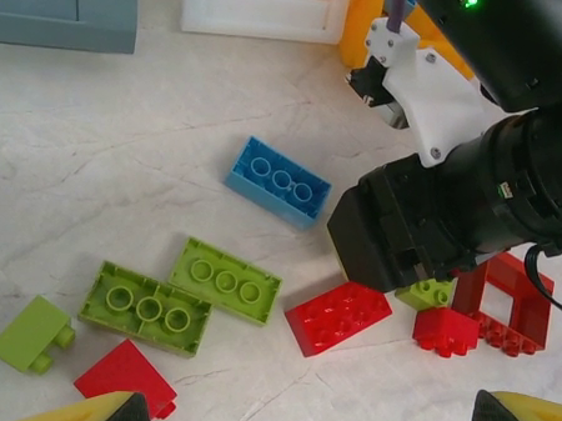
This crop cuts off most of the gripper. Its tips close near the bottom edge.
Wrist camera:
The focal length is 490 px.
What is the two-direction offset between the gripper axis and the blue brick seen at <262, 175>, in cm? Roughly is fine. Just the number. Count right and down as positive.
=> [-3, 3]
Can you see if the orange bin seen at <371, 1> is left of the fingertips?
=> no
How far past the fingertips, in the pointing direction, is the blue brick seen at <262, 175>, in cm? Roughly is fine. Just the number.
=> 23
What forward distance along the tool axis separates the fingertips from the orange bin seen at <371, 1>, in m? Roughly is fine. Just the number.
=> 0.32
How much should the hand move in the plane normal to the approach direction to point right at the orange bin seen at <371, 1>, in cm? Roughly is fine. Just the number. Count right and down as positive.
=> [5, -7]
